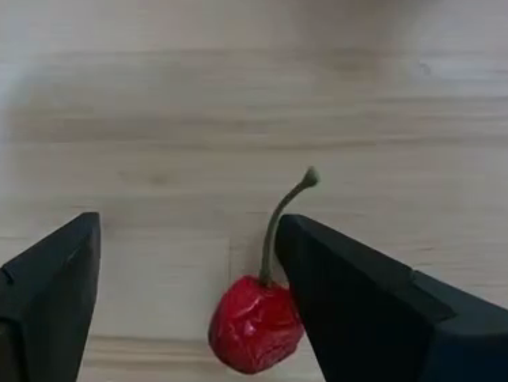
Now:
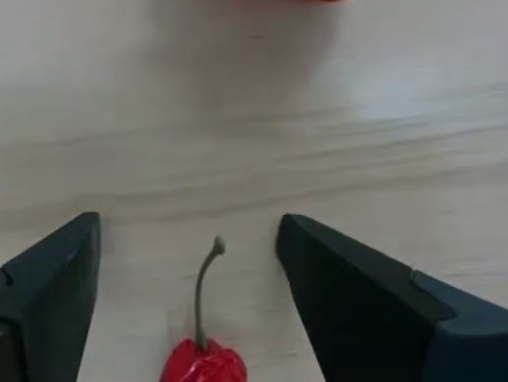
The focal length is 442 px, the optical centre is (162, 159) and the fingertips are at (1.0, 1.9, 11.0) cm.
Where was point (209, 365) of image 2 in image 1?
[272, 301]
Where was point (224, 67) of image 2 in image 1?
out of view
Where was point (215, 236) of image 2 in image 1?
[307, 167]
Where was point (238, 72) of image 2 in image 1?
out of view
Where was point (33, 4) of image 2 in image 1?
out of view
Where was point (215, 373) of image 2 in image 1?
[278, 310]
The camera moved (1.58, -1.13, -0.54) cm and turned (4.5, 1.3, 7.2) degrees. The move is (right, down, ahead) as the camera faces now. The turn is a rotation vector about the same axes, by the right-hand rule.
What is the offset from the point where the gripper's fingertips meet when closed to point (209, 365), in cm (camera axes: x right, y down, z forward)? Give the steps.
In image 1: (272, 301)
Lens distortion: small
With the camera's turn undone = (272, 301) rotated by (-4.5, -1.3, -7.2) degrees = (284, 324)
Parallax in x = 284 - 209 = 75 px
Pixels from centre = 284 - 162 = 122 px
Depth = (focal length * move right - pixels from centre * move ahead) / parallax = (442 * 1.58 - 122 * (-0.54)) / 75 = (698.36 - (-65.88)) / 75 = 764.24 / 75 = 10.2 cm
Right of the camera = (x - centre x) * depth / focal length = (209 - 162) * 10.2 / 442 = 1.1 cm
Down from the camera = (y - centre y) * depth / focal length = (365 - 159) * 10.2 / 442 = 4.8 cm
From the fingertips = (right, down, depth) - fingertips = (1.1, 4.8, 10.2) - (1.0, 1.9, 11.0) = (0.1, 2.9, -0.8) cm
Would closing now pinch that exact spot? no
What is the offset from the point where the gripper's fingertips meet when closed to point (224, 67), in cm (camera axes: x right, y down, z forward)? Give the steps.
In image 1: out of view, so can't triangulate
Depth: about 9.9 cm
Right of the camera = (x - centre x) * depth / focal length = (224 - 162) * 9.9 / 442 = 1.4 cm
Down from the camera = (y - centre y) * depth / focal length = (67 - 159) * 9.9 / 442 = -2.1 cm
From the fingertips = (right, down, depth) - fingertips = (1.4, -2.1, 9.9) - (1.0, 1.9, 11.0) = (0.4, -4.0, -1.1) cm
Would closing now pinch that exact spot? no
